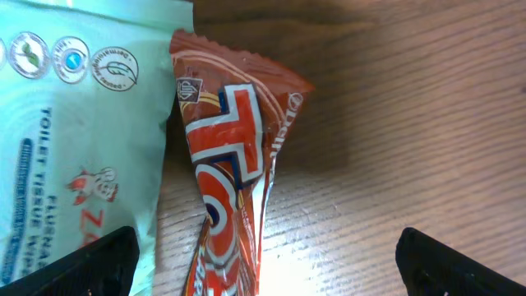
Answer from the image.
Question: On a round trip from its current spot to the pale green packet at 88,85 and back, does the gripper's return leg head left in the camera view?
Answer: no

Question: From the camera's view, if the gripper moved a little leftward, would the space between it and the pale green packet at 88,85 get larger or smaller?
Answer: smaller

